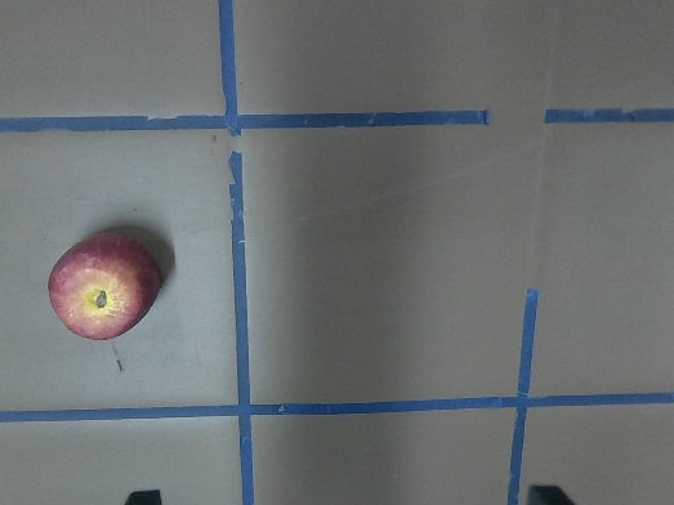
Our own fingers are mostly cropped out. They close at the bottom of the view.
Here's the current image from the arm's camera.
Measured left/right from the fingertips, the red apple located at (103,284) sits 0.146 m left.
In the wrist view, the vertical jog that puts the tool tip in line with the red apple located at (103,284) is 0.031 m up.
